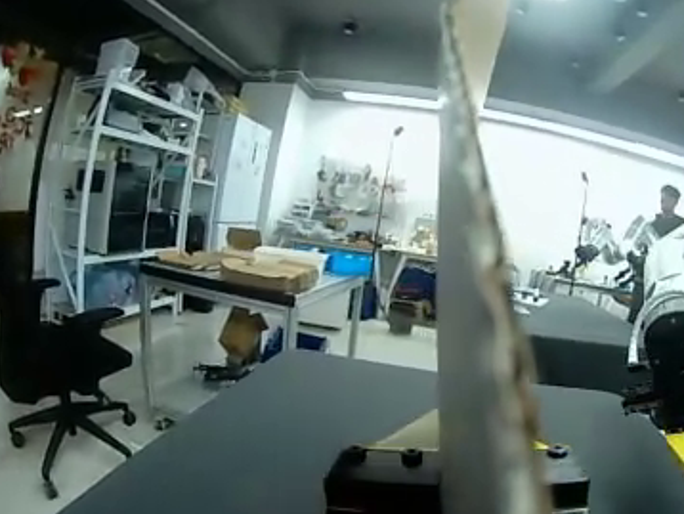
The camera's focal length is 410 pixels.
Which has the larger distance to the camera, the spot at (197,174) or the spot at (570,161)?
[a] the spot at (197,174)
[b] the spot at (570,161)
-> [b] the spot at (570,161)
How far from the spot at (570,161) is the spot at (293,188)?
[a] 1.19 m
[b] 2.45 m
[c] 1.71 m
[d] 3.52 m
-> [d] 3.52 m
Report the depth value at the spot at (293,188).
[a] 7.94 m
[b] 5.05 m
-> [b] 5.05 m
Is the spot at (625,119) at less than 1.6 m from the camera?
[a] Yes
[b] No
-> [b] No
